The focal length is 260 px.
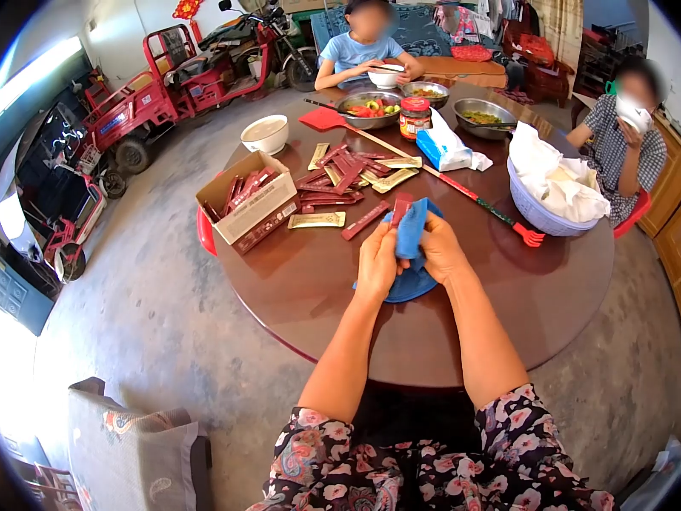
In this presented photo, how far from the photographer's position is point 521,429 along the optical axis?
0.195 meters

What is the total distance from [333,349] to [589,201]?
0.521 m

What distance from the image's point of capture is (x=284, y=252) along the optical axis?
567 millimetres

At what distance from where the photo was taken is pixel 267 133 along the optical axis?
617mm

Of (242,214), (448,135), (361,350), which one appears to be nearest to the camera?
(361,350)

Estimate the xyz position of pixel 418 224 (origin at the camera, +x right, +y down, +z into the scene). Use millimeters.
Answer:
(105, -42, 339)

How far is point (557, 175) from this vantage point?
330 millimetres

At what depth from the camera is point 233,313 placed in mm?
1121

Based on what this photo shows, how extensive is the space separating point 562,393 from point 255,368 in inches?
49.21

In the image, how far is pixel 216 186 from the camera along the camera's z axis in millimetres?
486

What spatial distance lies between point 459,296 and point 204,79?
8.371 ft

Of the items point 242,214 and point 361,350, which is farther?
point 242,214

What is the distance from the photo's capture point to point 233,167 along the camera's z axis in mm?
502

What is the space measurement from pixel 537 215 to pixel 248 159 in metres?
0.593

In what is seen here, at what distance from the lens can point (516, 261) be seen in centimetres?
49.0

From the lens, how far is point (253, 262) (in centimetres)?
53.1

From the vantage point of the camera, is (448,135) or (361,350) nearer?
(361,350)

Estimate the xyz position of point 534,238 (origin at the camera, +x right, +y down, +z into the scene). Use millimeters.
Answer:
(369, -34, 395)

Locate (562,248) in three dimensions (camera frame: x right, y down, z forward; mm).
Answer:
(498, -18, 428)

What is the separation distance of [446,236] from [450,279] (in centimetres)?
6.0

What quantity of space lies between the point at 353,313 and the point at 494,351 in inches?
7.76

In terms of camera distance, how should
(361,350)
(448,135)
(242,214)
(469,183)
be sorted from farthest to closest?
(469,183) > (448,135) > (242,214) > (361,350)
